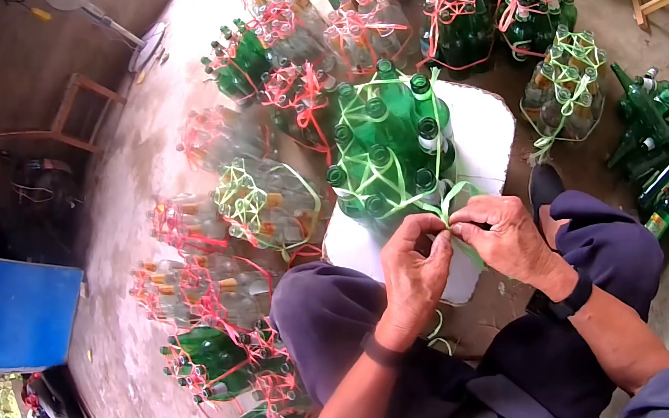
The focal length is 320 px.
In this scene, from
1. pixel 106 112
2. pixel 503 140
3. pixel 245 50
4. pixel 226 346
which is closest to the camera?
pixel 503 140

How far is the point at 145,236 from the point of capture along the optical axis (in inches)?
53.33

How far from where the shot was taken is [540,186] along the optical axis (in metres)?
0.68

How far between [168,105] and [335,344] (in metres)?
1.58

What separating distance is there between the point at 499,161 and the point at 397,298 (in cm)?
41.6

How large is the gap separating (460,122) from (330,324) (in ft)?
1.62

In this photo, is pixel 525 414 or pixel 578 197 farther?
pixel 578 197

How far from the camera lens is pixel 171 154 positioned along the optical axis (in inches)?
53.60

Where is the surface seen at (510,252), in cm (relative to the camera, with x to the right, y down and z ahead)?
(17.6, 4.3, 28.8)

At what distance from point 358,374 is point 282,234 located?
560 mm

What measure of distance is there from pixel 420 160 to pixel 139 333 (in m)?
1.48

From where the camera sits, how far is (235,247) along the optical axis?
1073 millimetres

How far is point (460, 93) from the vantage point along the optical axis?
0.63 meters

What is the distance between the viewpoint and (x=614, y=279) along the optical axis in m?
0.26

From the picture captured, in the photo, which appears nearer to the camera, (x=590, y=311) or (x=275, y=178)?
(x=590, y=311)

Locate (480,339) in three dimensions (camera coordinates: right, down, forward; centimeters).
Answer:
(37.5, 34.2, 73.3)

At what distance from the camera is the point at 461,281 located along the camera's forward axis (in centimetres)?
56.2

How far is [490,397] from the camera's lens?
1.215 ft

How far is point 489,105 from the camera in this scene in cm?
60.2

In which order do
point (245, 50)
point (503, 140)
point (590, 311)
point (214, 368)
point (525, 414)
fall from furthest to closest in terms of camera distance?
point (245, 50), point (214, 368), point (503, 140), point (525, 414), point (590, 311)

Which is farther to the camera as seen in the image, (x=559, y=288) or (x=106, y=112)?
(x=106, y=112)

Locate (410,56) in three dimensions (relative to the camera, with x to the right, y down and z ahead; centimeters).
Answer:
(23.4, -49.9, 94.5)

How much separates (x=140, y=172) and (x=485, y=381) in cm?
173.6
